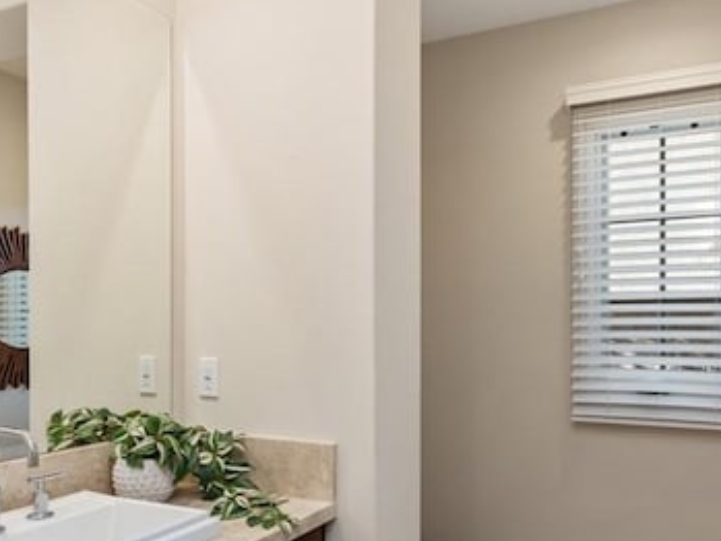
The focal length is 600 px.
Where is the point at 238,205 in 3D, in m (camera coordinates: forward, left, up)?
(1.81, 0.33, 0.17)

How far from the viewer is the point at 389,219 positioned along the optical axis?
64.3 inches

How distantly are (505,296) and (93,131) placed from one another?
162cm

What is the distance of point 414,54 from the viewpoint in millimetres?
1813

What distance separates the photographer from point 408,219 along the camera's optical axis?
1.72 metres

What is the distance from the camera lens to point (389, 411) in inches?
62.0

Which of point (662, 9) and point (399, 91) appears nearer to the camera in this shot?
point (399, 91)

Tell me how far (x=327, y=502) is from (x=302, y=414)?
245 mm

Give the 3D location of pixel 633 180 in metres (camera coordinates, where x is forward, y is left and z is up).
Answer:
(2.34, -1.10, 0.36)

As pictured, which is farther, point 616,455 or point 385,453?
point 616,455

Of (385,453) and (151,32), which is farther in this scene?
(151,32)

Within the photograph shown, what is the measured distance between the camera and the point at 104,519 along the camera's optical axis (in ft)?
4.92

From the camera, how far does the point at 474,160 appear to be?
2720 millimetres

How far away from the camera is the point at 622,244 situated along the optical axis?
233 centimetres

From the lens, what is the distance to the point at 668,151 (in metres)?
2.27

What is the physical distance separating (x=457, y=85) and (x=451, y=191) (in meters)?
0.48

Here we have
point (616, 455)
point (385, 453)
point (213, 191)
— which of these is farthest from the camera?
point (616, 455)

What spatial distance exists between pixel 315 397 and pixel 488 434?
1.24 metres

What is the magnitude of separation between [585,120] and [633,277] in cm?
68

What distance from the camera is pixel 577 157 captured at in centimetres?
246

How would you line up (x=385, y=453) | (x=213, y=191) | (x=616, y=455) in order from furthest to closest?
(x=616, y=455) → (x=213, y=191) → (x=385, y=453)

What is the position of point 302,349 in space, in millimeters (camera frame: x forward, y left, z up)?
(1656, 146, -220)

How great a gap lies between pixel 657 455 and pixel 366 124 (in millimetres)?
1702
